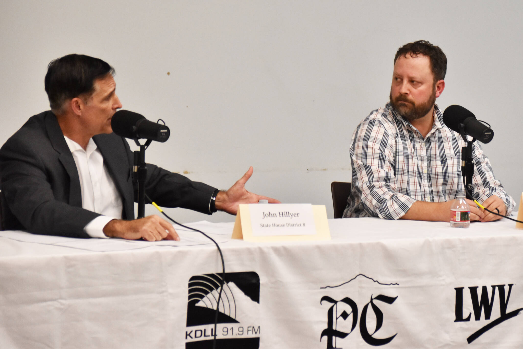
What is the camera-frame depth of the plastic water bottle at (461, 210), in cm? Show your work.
Edges: (460, 193), (459, 227)
Actual size parallel to the image plane ≈ 10.0 cm
Apparent size = √((460 − 459)² + (227 − 193)²) = 34 px
Focal length ≈ 1590 px
Depth = focal length × actual size ÷ apparent size = 1590 × 10.0 ÷ 34 = 467.6 cm
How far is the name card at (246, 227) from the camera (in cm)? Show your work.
Edges: (234, 223), (328, 225)
Actual size parallel to the image plane ≈ 26.2 cm
Apparent size = √((328 − 234)² + (225 − 223)²) = 94 px
Depth = focal length × actual size ÷ apparent size = 1590 × 26.2 ÷ 94 = 443.2 cm
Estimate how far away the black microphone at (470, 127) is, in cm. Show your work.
Edges: (443, 111), (493, 137)
Actual size parallel to the image plane ≈ 16.5 cm
Apparent size = √((493 − 443)² + (137 − 111)²) = 56 px
Depth = focal length × actual size ÷ apparent size = 1590 × 16.5 ÷ 56 = 468.5 cm
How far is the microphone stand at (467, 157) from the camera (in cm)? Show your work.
Edges: (464, 125), (468, 198)
Actual size parallel to the image plane ≈ 21.7 cm
Apparent size = √((468 − 464)² + (198 − 125)²) = 73 px
Depth = focal length × actual size ÷ apparent size = 1590 × 21.7 ÷ 73 = 472.6 cm
